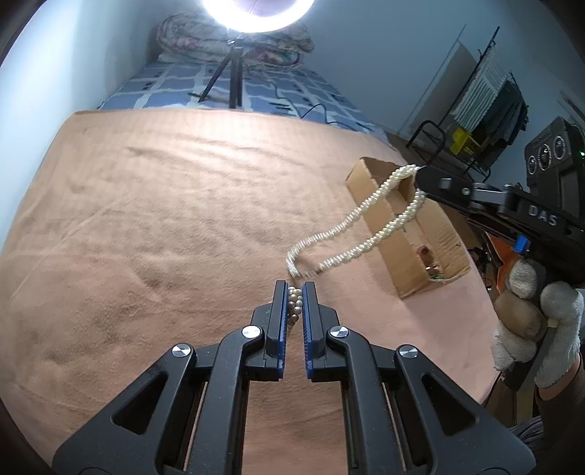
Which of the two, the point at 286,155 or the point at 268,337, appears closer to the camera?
the point at 268,337

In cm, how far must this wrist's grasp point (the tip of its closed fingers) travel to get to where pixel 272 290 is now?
12.4

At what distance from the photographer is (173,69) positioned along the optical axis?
0.65 meters

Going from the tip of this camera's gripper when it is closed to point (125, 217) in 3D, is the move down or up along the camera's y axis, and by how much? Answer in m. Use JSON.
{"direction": "up", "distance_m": 0.052}

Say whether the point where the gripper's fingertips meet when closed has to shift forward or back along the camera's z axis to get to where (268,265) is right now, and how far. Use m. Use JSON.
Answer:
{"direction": "forward", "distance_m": 0.136}

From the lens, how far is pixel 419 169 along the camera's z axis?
141 mm

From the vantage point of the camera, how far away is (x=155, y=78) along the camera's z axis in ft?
1.86

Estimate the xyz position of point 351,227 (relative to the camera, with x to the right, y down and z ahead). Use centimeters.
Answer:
(9.5, -0.5, 35.8)

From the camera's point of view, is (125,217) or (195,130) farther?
(195,130)

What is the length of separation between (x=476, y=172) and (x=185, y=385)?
370.7 centimetres

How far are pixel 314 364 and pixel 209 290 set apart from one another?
7.23 inches

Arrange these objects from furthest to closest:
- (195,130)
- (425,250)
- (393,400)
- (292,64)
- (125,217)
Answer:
(292,64) > (195,130) > (425,250) > (125,217) > (393,400)

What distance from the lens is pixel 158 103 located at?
0.44 meters

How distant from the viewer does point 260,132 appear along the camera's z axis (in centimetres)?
45.1

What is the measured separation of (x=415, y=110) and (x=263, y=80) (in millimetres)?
1817

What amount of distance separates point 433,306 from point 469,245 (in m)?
1.32

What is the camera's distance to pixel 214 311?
0.21 m

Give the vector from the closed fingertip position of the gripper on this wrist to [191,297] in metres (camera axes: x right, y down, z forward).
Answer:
(-0.105, 0.035, 0.080)

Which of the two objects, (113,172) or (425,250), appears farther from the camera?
(425,250)

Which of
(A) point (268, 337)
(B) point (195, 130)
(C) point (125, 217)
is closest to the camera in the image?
(A) point (268, 337)

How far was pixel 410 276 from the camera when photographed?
0.28m

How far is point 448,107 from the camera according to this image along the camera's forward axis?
1778 millimetres

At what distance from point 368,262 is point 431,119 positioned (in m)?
2.48

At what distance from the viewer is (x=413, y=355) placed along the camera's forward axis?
0.201 feet

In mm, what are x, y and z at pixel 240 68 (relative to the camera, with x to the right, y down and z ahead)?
(-127, -391, 430)

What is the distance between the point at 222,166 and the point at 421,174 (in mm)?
300

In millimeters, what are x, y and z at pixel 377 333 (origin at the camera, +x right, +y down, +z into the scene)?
(109, 132, 253)
